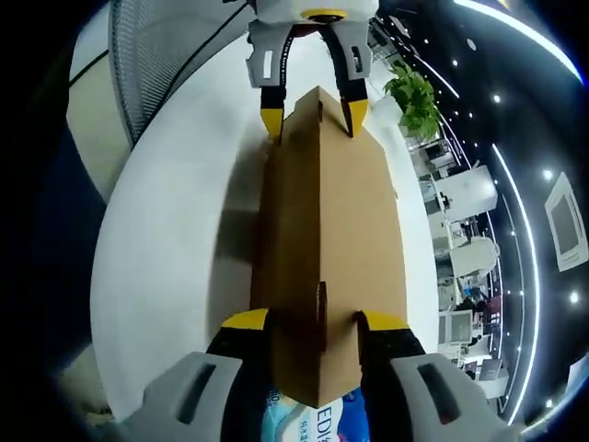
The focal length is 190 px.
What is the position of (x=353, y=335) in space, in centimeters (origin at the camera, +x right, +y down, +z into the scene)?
(2.9, 7.1, 10.8)

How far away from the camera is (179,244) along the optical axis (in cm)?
13.1

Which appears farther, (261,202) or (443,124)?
(443,124)

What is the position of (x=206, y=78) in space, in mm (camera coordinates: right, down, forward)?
(-138, -197, 178)

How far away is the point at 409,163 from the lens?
101.3 cm

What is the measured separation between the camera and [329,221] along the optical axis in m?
0.124

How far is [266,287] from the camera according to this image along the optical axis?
138 mm

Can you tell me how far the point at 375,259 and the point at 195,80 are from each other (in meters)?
0.293

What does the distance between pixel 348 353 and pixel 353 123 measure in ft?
0.647

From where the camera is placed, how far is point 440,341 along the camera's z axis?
1.705 metres

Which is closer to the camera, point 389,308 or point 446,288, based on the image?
point 389,308

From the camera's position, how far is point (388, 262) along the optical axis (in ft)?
0.538

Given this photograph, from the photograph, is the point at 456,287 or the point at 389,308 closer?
the point at 389,308

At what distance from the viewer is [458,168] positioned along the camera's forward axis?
4661mm

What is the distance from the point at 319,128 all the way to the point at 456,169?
22.287 ft

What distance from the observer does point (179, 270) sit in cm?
12.6

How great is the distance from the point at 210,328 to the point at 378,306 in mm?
138
